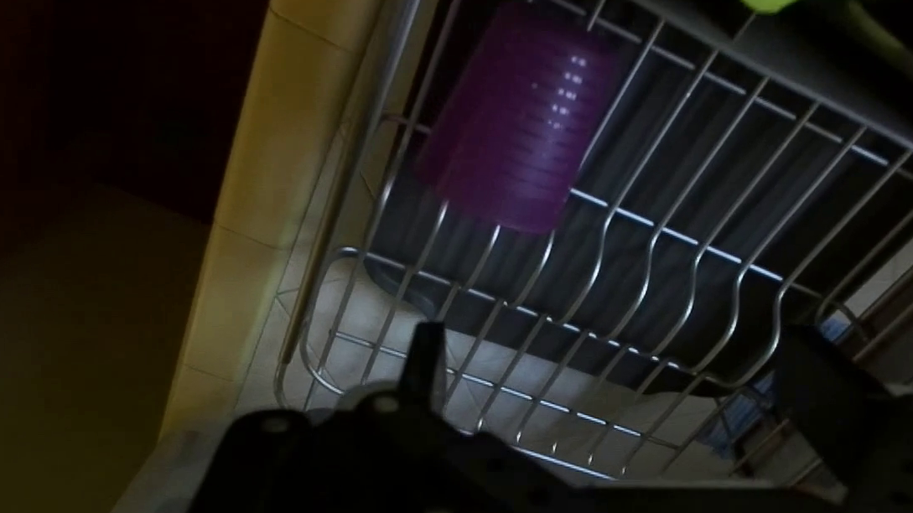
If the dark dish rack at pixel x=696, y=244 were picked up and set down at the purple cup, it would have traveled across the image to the left.
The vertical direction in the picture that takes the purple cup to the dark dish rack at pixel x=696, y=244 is down.
